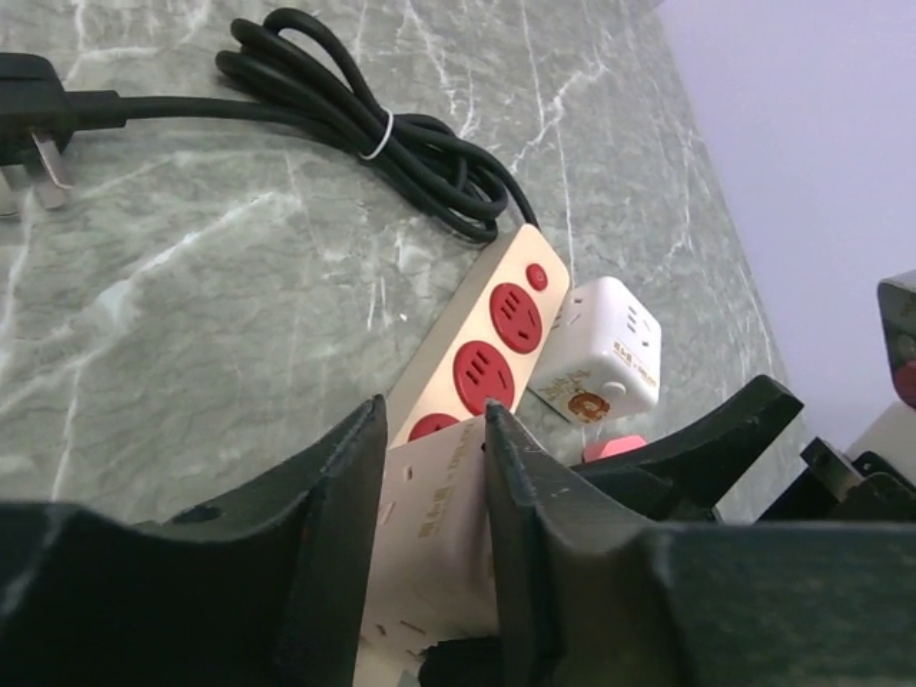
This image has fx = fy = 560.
> State whether the gripper appears to the left or right of the white cube socket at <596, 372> in the photo.
Left
> The spot occupied by the beige power strip at <478, 354> is where the white cube socket at <596, 372> needs to end up; what move in the camera's left/right, up/down and forward/back directions gets it there?
6.1 cm to the left, then 1.0 cm up, then 3.3 cm back
